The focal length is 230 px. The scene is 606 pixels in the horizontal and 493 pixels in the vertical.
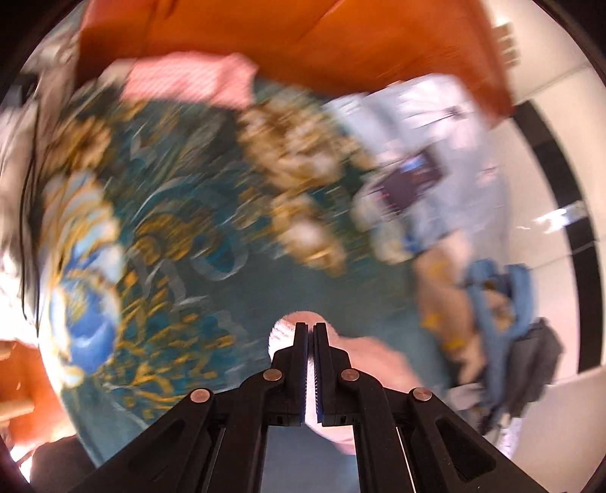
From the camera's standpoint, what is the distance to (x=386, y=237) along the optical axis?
1.418 ft

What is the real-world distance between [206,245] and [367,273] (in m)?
0.244

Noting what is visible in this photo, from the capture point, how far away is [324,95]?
17.78 inches

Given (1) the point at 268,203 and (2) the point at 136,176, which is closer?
(2) the point at 136,176

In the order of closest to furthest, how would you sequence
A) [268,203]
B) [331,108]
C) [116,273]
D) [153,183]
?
[116,273] → [153,183] → [268,203] → [331,108]

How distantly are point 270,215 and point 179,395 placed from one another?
235 mm

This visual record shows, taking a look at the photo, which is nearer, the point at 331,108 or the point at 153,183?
the point at 153,183

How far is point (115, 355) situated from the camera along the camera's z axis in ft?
0.479

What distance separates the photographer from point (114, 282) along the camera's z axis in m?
0.165

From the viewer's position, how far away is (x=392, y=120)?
42.2 centimetres

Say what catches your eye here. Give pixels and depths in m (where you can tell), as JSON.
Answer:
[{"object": "dark phone", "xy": [409, 182], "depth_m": 0.372}, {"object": "orange wooden headboard", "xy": [303, 41]}]

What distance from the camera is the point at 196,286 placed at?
0.710ft

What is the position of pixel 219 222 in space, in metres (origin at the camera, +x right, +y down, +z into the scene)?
(-0.099, -0.052, 0.253)

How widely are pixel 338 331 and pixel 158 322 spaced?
0.213 metres

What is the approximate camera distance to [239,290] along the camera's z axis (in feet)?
0.799

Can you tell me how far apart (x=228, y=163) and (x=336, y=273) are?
0.706 feet

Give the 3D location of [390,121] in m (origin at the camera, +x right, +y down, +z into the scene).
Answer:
(0.188, -0.326, 0.425)

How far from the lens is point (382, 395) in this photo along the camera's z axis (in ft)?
0.207
